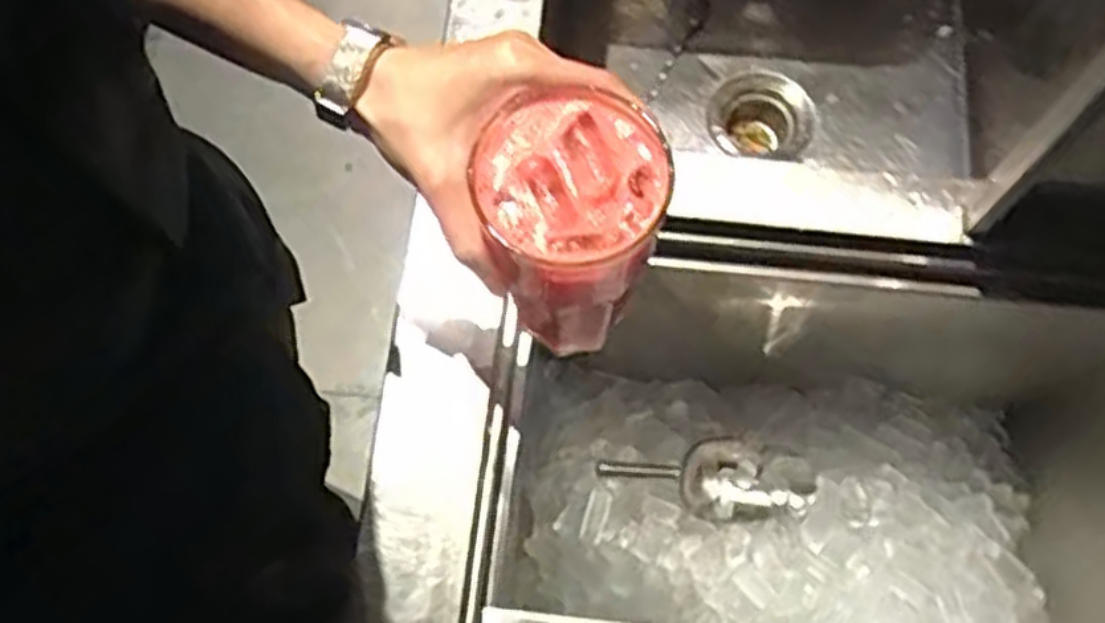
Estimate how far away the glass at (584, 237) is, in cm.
46.1
